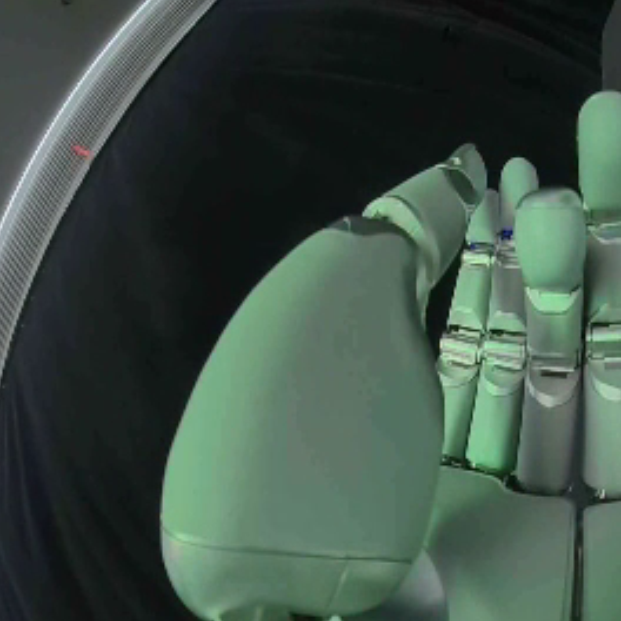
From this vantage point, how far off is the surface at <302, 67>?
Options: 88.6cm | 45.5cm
88.6cm
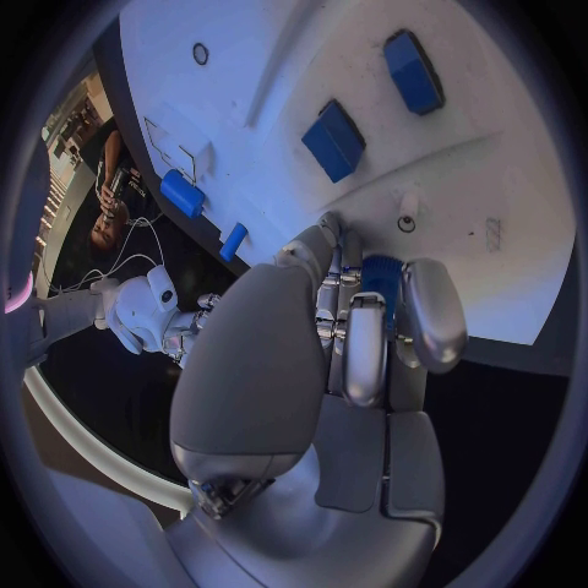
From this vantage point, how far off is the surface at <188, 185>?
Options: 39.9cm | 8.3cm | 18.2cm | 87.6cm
18.2cm
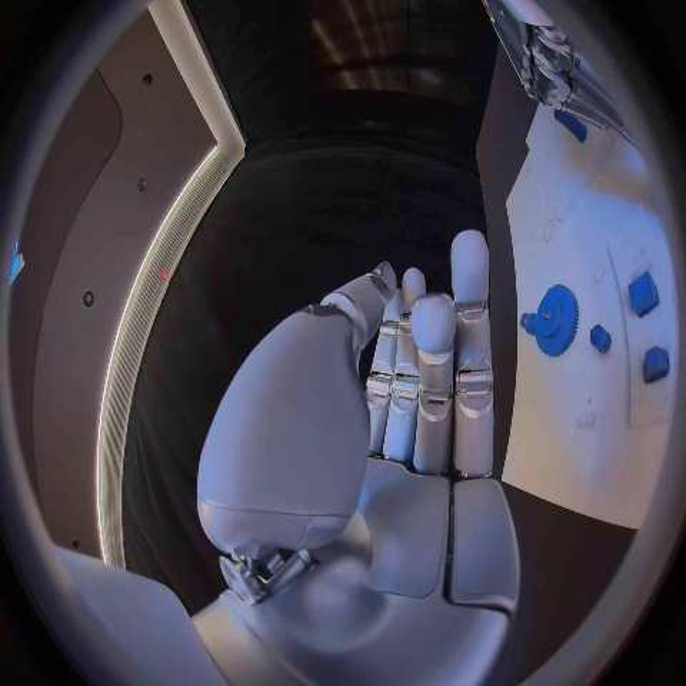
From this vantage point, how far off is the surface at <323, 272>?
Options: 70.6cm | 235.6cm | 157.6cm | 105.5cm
70.6cm
